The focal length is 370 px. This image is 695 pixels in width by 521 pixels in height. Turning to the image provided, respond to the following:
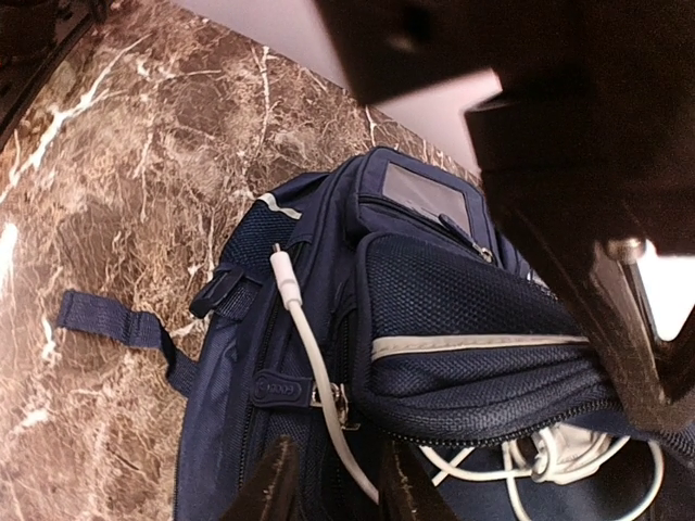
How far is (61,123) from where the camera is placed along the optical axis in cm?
22.2

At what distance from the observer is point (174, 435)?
0.208 meters

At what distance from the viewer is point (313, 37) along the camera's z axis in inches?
16.73

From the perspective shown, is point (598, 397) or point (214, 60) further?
point (214, 60)

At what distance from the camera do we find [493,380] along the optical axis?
0.081 m

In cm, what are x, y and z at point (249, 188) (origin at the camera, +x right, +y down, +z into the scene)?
(-7.8, -6.4, 31.8)

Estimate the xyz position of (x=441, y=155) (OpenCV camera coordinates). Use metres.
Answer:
(0.169, -0.172, 0.576)

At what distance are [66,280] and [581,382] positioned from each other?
26.6 centimetres

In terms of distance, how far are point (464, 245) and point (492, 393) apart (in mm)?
172

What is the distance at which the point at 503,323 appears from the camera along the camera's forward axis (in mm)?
92

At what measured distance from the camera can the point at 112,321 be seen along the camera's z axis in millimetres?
204

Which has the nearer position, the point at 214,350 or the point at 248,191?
the point at 214,350

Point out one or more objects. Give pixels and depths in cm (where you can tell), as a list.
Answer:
- white cable (310, 348)
- bag (456, 304)
- loose navy strap (109, 320): 20.3 cm

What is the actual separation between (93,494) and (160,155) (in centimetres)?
25.3

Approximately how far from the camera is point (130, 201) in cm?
24.5

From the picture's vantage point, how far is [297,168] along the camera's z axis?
36.3 cm

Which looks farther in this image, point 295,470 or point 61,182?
point 61,182

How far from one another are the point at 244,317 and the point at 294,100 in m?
0.294
